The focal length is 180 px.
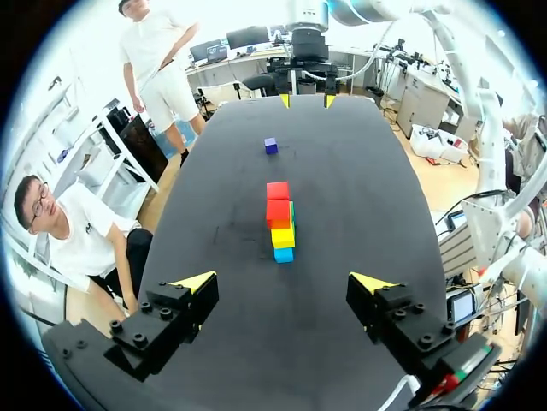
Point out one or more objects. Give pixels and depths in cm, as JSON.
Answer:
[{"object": "purple cube", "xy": [271, 145], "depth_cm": 44.9}]

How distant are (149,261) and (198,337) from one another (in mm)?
216

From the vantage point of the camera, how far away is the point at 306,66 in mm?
286

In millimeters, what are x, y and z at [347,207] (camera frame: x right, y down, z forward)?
(138, -4, 362)

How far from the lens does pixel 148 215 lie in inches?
54.45

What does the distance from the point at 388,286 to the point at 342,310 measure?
0.23 m

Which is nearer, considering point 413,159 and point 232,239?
point 232,239

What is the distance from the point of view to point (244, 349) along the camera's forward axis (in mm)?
235

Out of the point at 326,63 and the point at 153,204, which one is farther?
the point at 153,204

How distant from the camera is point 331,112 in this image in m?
0.57

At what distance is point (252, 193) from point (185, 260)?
21.2 cm

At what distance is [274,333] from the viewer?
25.0 centimetres

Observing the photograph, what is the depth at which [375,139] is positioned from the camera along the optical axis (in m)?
0.47

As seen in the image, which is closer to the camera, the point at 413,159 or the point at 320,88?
the point at 413,159

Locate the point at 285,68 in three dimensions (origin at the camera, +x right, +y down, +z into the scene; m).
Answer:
(0.007, -0.294, 0.294)

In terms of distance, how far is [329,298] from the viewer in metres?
0.27

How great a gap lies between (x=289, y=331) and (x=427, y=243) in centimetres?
33.6

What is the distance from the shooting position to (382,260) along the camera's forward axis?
0.966 feet
